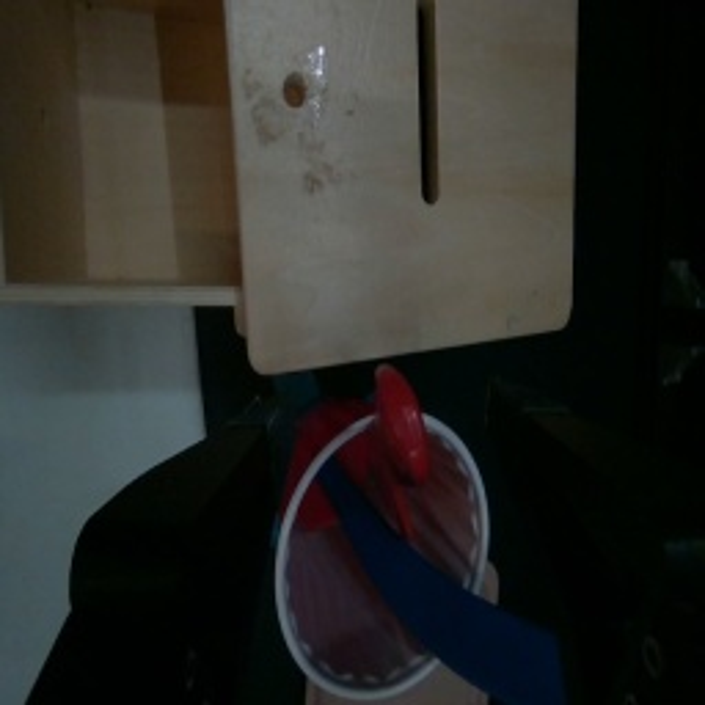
What's the range from the camera to point column 78, row 114, in centimeters? A rough figure will do. Just the number. 22
Point column 287, row 31 is how far from point column 593, row 194, in centimeters? A rough figure will do. Just the number. 28
Which is the far one, point column 656, row 676 or point column 287, row 31? point column 287, row 31
From this vantage point, how far off is point column 216, row 128, in centimeters? A rough figure will do. Just the number. 24
